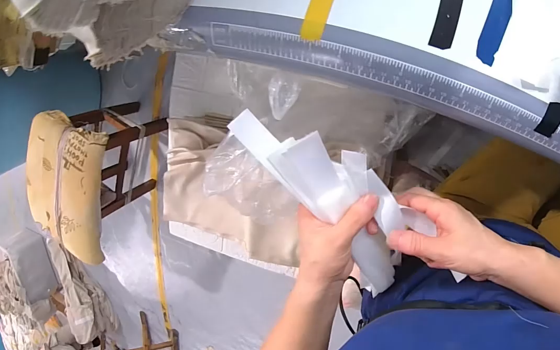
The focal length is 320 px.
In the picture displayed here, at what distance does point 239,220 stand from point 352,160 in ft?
1.462

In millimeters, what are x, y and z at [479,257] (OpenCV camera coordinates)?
(173, 72, 237)

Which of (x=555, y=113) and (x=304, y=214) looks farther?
(x=304, y=214)

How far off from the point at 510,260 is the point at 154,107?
1.237 meters

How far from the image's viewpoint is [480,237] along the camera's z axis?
0.243 m

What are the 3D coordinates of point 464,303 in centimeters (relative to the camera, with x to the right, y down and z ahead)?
(18.4, 13.0, 27.0)

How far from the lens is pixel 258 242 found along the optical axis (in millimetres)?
617

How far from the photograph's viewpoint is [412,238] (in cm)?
26.4

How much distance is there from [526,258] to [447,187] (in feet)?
0.657

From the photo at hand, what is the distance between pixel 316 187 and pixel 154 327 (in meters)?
1.721

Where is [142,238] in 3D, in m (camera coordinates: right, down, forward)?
(-0.641, 0.266, 1.362)

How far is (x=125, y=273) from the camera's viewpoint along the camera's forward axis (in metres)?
1.499

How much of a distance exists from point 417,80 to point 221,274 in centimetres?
125.2

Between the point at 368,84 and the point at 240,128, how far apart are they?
4.64 inches

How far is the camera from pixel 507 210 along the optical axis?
1.181ft

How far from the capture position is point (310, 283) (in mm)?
306

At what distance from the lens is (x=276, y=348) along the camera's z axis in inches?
13.79

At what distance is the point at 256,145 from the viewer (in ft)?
0.955

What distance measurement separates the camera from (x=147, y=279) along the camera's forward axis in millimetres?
1434
